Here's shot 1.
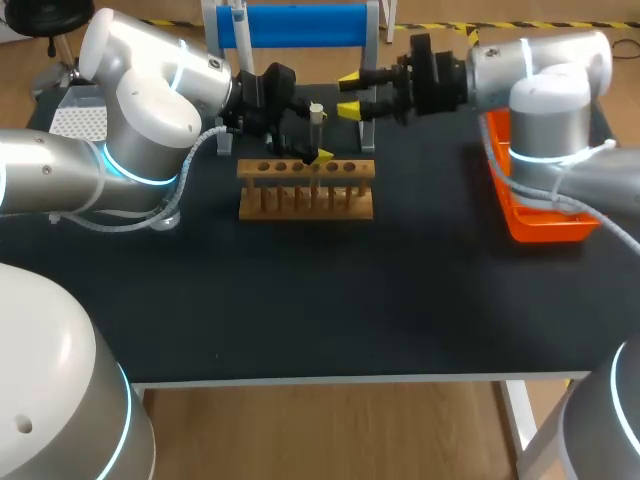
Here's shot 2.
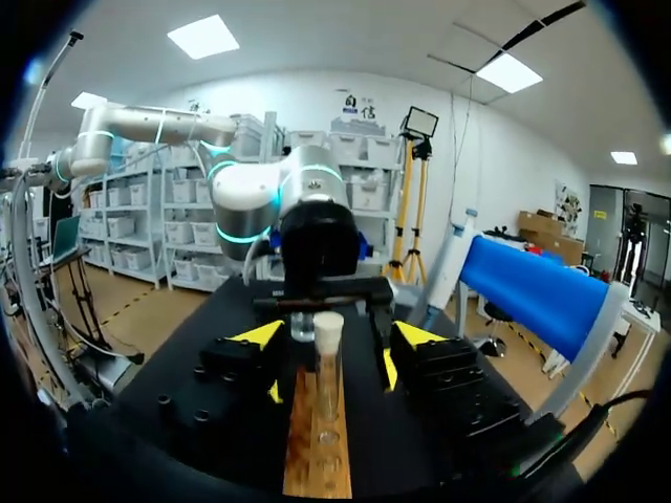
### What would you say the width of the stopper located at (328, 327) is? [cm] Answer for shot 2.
Something like 1.9 cm.

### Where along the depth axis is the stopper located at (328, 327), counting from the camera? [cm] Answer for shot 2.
14.9 cm or so.

